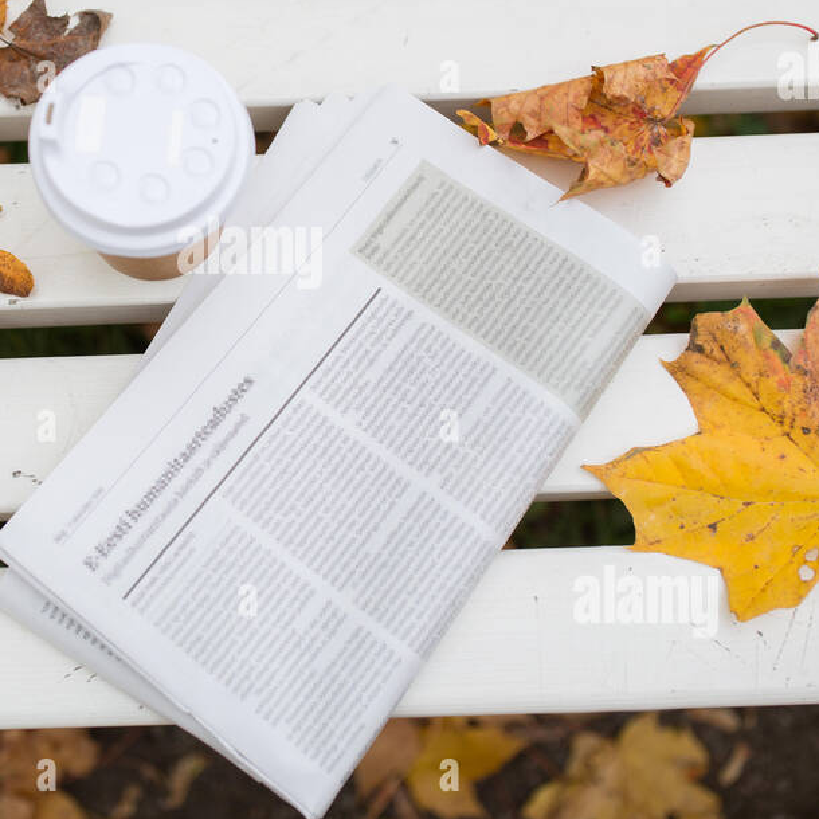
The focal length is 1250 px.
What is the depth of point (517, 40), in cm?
59.2
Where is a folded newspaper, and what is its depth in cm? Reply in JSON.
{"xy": [326, 439], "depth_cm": 56.2}
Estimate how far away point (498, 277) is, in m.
0.576
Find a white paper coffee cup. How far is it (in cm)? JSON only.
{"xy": [140, 155], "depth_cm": 49.7}
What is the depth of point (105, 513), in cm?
55.4
